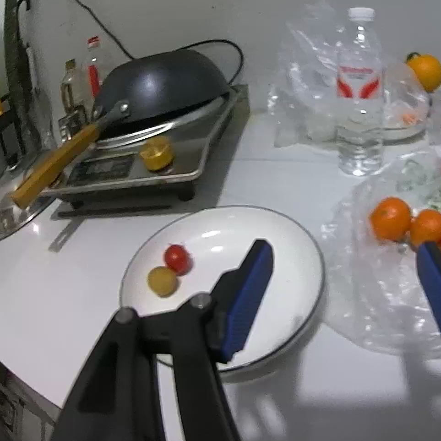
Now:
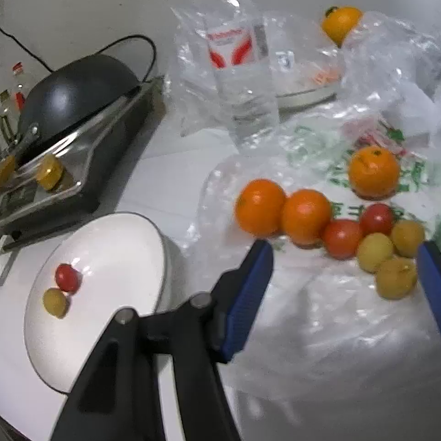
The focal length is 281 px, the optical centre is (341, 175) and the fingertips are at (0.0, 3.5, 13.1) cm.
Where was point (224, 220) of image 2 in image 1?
[352, 226]
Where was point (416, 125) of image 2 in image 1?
out of view
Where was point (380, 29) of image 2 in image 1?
out of view
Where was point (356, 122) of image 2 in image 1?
out of view
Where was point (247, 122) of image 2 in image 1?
[360, 147]
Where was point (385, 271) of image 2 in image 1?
out of view
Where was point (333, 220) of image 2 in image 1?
out of view
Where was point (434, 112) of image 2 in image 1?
out of view
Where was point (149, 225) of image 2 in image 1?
[290, 222]
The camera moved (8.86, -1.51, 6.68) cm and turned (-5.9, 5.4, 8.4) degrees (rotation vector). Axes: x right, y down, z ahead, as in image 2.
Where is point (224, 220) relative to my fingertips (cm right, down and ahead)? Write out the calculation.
Same point in image 1: (352, 226)
Lens distortion: too large to triangulate
Depth by eye ≈ 19.6 cm
Right of the camera ≈ -8.8 cm
Down from the camera ≈ 3.3 cm
Offset = (right, down, depth) - fingertips = (-8.8, 3.3, 19.6) - (0.0, 3.5, 13.1) = (-8.8, -0.2, 6.5) cm
Between the fingers? no
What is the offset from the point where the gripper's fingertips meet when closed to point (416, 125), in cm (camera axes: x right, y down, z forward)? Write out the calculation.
Same point in image 1: out of view, so can't triangulate
Depth by eye ≈ 27.1 cm
Right of the camera ≈ 7.4 cm
Down from the camera ≈ -5.0 cm
Offset = (right, down, depth) - fingertips = (7.4, -5.0, 27.1) - (0.0, 3.5, 13.1) = (7.4, -8.5, 14.0) cm
Between the fingers? no
